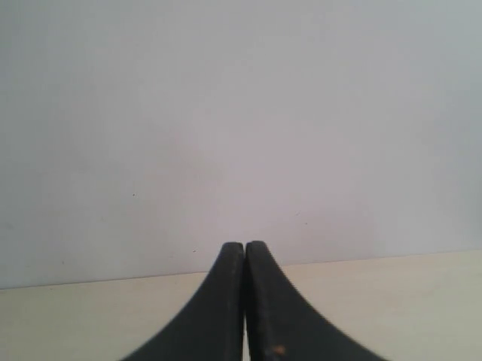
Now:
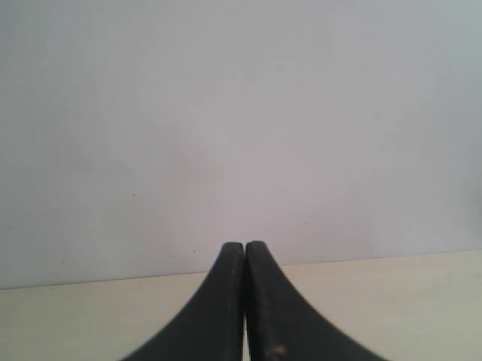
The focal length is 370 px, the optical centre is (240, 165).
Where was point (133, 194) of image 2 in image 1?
[133, 194]
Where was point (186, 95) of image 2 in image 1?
[185, 94]
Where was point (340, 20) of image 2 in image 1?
[340, 20]
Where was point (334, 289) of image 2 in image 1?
[333, 289]
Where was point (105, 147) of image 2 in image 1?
[105, 147]
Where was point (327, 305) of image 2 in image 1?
[327, 305]
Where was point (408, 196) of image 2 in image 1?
[408, 196]
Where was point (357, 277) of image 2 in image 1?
[357, 277]
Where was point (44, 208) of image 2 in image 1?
[44, 208]
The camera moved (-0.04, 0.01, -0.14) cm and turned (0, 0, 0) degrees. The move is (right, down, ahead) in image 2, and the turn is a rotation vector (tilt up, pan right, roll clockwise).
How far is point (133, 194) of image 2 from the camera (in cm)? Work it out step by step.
In image 1: (133, 194)
Lens distortion: small
Without the rotation = (133, 194) rotated by (0, 0, 0) degrees = (133, 194)
Disparity in x = 133 − 133 = 0 px, too small to triangulate
Depth by eye ≈ 64.6 cm
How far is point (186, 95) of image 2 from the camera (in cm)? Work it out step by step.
In image 1: (185, 94)
Lens distortion: small
Without the rotation = (185, 94) rotated by (0, 0, 0) degrees = (185, 94)
Disparity in x = 185 − 186 = -1 px, too small to triangulate
Depth by eye ≈ 58.6 cm
